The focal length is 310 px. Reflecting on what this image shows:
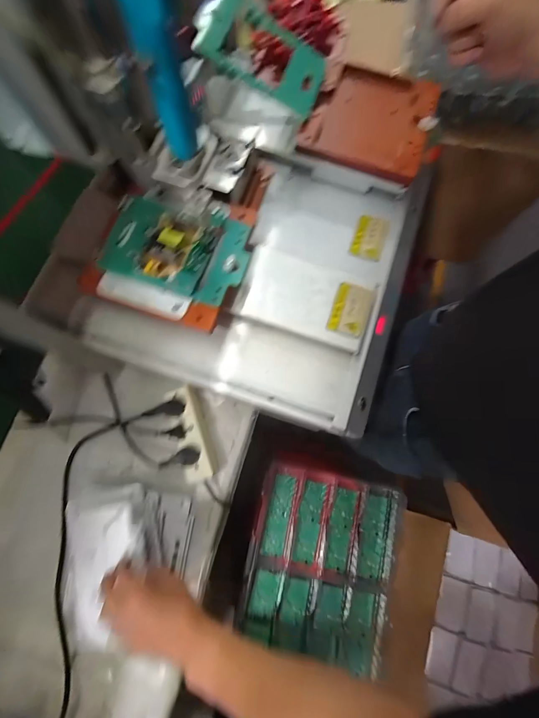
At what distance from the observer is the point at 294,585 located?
78.3cm

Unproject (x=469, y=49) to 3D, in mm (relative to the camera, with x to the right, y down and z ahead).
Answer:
(221, -342, 346)

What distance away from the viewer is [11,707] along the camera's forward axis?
0.496 m

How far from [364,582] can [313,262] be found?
800 millimetres

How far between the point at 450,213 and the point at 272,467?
78.0 centimetres

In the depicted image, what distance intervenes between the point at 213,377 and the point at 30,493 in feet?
1.380

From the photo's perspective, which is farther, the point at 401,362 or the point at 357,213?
the point at 401,362

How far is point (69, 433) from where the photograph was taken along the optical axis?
1.865 ft

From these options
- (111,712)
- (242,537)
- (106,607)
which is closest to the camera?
(106,607)

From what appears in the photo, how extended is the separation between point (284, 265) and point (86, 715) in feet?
2.531

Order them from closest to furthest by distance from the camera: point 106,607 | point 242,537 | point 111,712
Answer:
1. point 106,607
2. point 111,712
3. point 242,537

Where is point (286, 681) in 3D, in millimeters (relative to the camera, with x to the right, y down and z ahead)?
(17, 308, 299)

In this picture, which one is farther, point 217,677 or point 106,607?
point 106,607

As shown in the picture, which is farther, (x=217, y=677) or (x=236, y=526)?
(x=236, y=526)

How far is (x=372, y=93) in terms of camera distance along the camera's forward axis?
0.532 meters

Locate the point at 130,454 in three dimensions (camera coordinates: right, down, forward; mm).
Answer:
(-260, 179, 585)

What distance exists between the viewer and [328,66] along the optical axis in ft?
1.726

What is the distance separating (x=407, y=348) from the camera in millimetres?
624

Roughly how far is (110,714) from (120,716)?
0.016 metres

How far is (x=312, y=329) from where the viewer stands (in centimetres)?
47.8

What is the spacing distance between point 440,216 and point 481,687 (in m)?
1.332

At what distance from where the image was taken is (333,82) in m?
0.523

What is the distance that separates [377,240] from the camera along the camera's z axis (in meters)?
0.535
